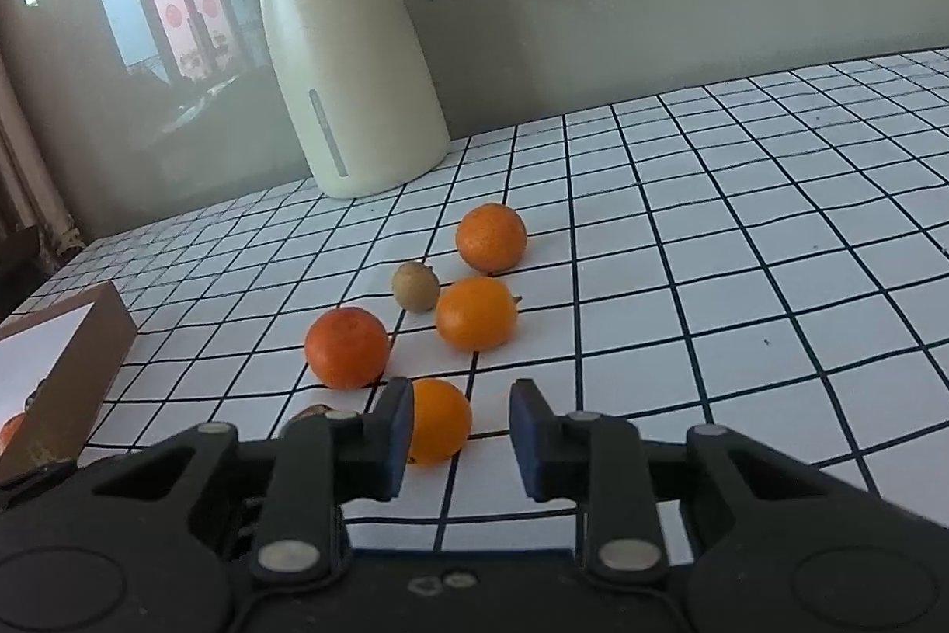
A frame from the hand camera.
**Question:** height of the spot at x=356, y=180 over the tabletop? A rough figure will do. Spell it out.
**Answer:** Two centimetres.

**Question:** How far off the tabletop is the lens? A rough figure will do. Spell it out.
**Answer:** Sixteen centimetres.

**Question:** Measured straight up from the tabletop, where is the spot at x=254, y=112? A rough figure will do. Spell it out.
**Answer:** Nine centimetres.

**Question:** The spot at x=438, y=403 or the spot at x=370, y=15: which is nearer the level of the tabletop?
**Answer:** The spot at x=438, y=403.

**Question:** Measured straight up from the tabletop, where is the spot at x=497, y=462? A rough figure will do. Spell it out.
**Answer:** Zero centimetres.

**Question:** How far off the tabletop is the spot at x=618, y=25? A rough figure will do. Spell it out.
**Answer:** Seven centimetres.

